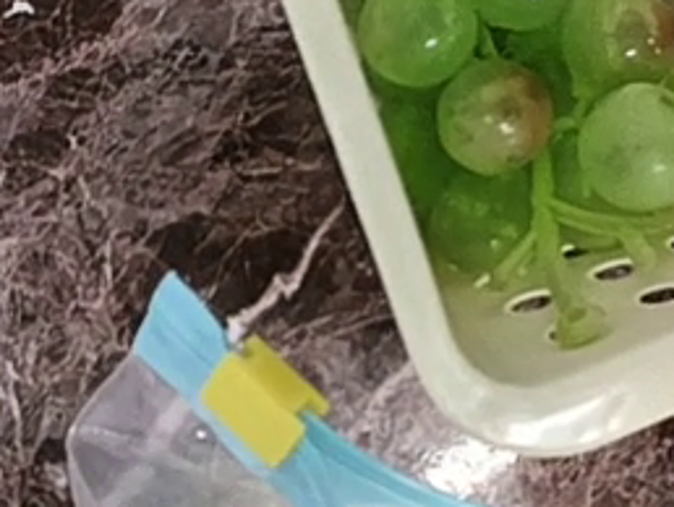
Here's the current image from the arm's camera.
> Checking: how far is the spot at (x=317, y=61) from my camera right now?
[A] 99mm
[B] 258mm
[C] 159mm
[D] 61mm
[A] 99mm
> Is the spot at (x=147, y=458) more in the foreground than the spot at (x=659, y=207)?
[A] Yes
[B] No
[B] No
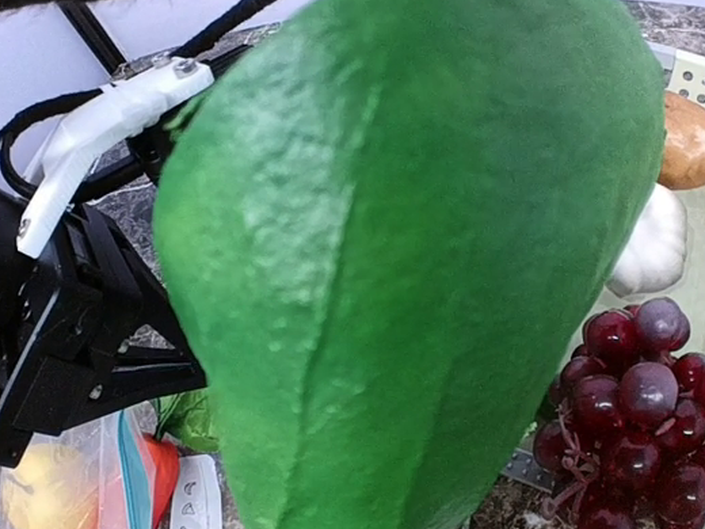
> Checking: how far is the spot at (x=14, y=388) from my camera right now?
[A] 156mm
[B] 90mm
[B] 90mm
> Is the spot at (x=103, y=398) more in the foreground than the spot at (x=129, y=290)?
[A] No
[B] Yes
[A] No
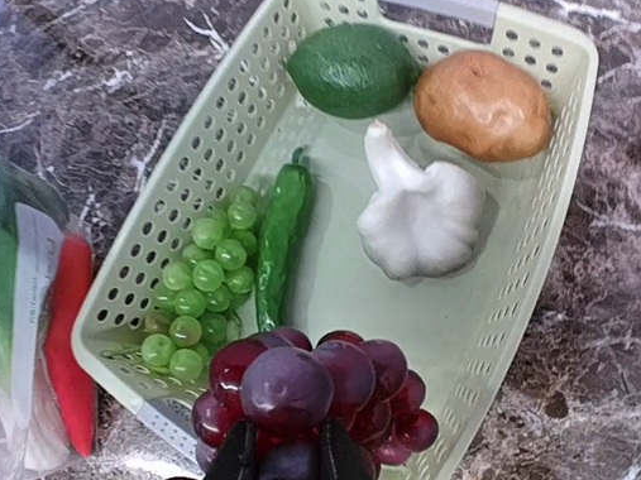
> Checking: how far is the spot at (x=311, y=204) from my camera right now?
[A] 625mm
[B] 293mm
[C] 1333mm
[B] 293mm
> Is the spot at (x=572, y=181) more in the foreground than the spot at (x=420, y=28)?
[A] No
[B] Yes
[B] Yes
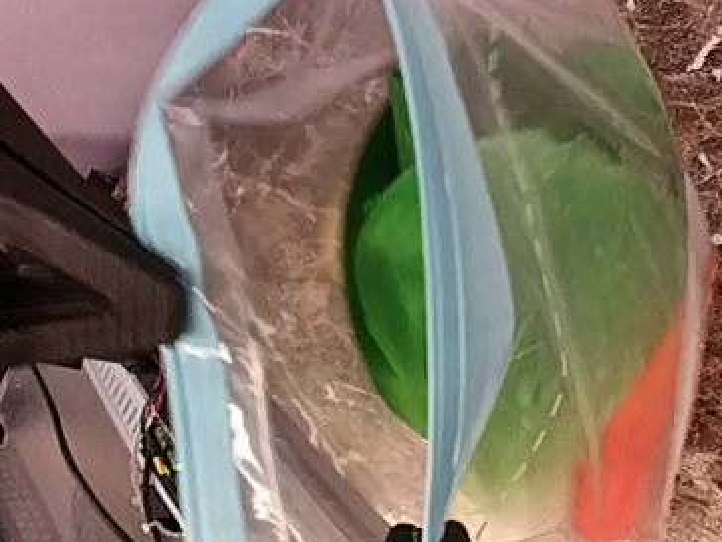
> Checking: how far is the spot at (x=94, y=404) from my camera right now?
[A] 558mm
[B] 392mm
[A] 558mm
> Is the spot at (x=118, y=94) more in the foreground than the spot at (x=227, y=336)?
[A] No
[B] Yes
[A] No
